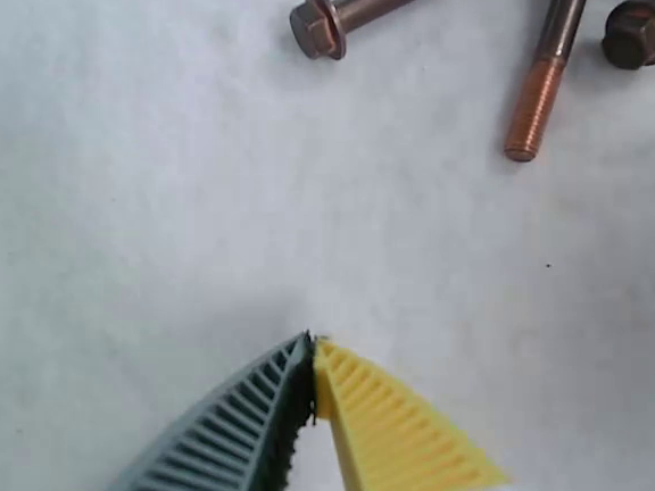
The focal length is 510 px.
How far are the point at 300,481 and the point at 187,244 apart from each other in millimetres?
72

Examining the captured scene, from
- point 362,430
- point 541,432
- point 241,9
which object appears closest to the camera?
point 362,430

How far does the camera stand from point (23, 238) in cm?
15.2

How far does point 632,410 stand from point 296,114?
0.124m

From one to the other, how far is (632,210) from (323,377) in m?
0.099

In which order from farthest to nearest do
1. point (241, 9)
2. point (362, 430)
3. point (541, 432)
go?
point (241, 9)
point (541, 432)
point (362, 430)

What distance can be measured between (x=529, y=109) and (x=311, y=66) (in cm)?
6.5

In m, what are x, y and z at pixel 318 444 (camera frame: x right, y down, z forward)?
(-0.002, 0.053, 0.136)

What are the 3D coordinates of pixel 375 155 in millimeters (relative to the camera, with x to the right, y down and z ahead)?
(14, -27, 151)

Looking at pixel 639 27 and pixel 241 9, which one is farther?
pixel 241 9

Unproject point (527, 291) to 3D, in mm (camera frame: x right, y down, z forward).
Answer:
(55, 13, 141)

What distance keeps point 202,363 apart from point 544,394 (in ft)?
0.304

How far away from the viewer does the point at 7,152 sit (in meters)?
0.157

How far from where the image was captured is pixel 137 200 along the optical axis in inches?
5.99

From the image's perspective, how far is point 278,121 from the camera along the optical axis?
6.07 inches

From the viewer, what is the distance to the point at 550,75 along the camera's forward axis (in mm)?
144

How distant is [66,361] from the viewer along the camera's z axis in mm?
144

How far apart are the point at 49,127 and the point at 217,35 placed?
58 mm

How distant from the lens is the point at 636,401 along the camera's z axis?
134 mm

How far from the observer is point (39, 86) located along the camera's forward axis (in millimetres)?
160

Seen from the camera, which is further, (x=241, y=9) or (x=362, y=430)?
(x=241, y=9)

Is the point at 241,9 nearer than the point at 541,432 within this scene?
No

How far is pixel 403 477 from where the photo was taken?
0.277ft
